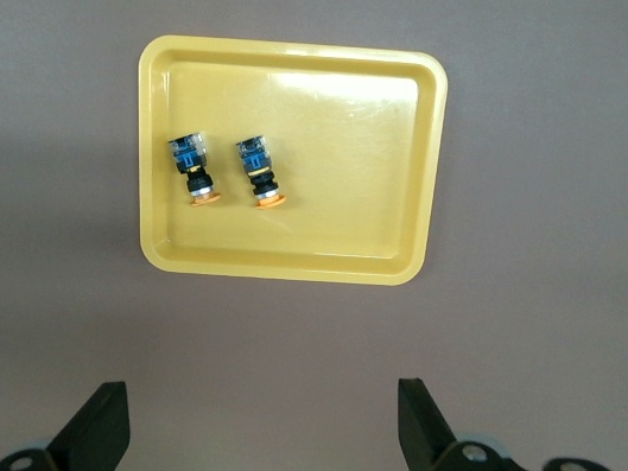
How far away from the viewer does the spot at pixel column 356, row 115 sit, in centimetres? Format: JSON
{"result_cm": 52.3}
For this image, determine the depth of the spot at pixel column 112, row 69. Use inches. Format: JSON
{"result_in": 19.7}
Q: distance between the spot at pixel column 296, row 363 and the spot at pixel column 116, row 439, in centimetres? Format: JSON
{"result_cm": 47.7}
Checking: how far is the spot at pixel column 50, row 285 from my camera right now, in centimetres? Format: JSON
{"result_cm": 56.4}
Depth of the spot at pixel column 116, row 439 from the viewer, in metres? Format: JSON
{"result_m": 0.140}
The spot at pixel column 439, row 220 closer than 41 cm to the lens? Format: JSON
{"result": false}
